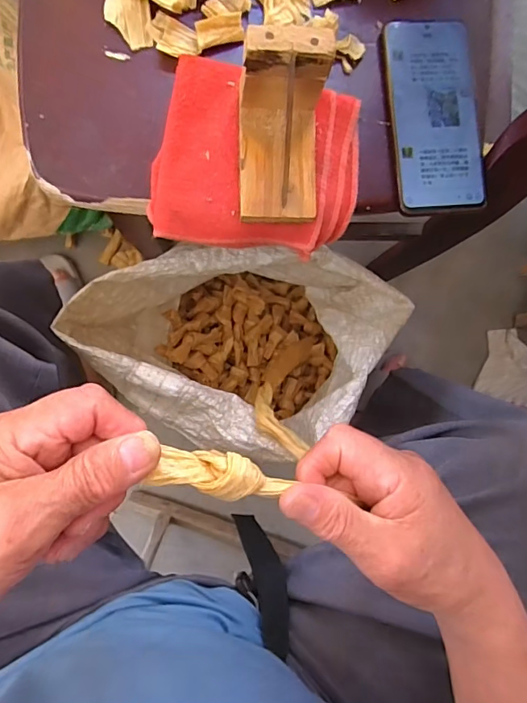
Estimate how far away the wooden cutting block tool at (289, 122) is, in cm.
33.0
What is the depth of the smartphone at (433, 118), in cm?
38.6
